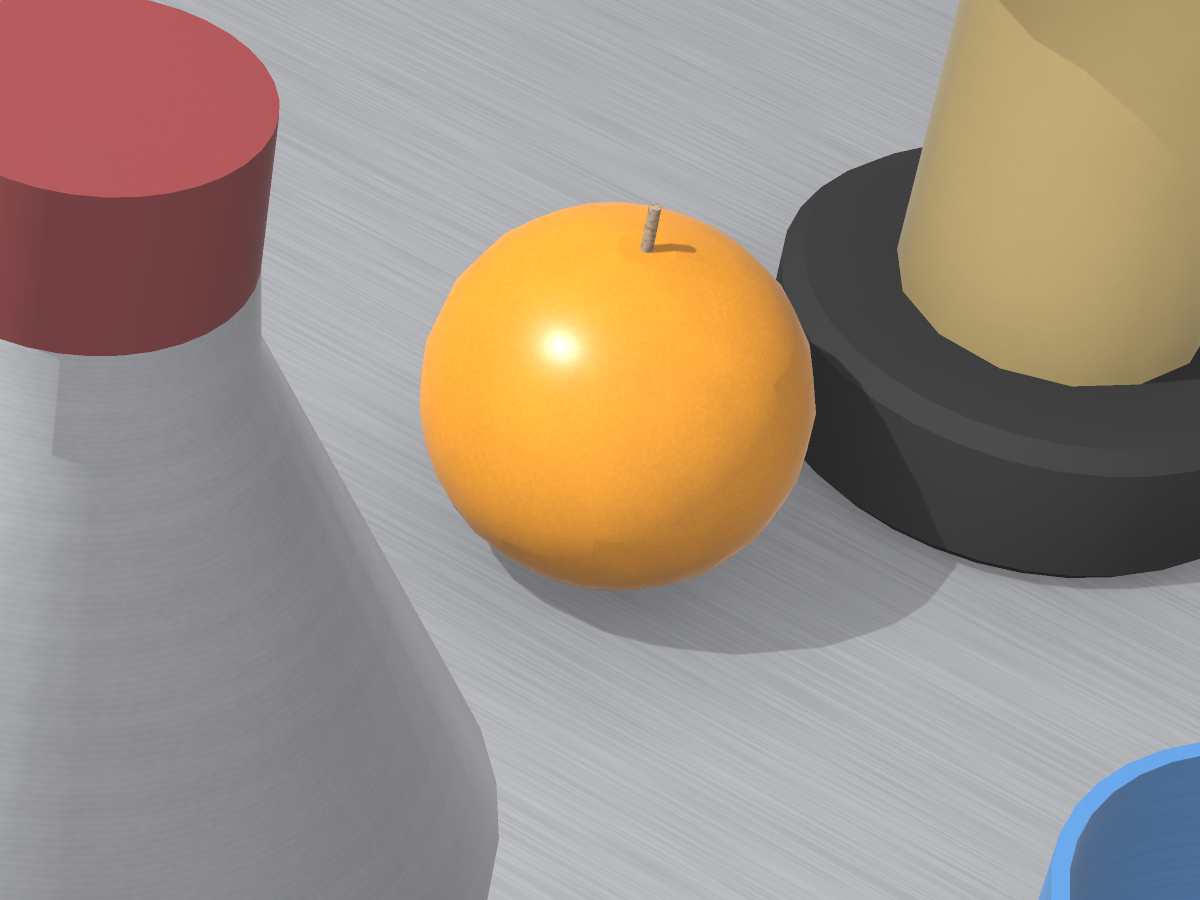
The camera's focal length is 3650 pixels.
<question>Compare the depth of the surface at (1153, 880) and the surface at (825, 314); which is closer to the camera?</question>
<answer>the surface at (1153, 880)</answer>
<question>I wonder if the surface at (88, 885) is further away from the camera than the surface at (180, 3).</question>
<answer>no</answer>
<question>How far away from the viewer does the surface at (1100, 766) sit? [cm]</question>
<answer>approx. 72.3 centimeters</answer>
<question>camera to the surface at (1048, 293) distance pls
[cm]</question>
<answer>approx. 74.9 centimeters</answer>
<question>Estimate, in the real 3D scene, the distance from the surface at (40, 557) to the surface at (1100, 766). [cm]</question>
<answer>approx. 44.7 centimeters</answer>
<question>Guess how far the surface at (40, 557) is from the lens. [cm]</question>
<answer>approx. 30.4 centimeters</answer>
<question>How much distance lies between the surface at (88, 885) and the surface at (1153, 880), point to point? [cm]</question>
<answer>approx. 34.7 centimeters</answer>
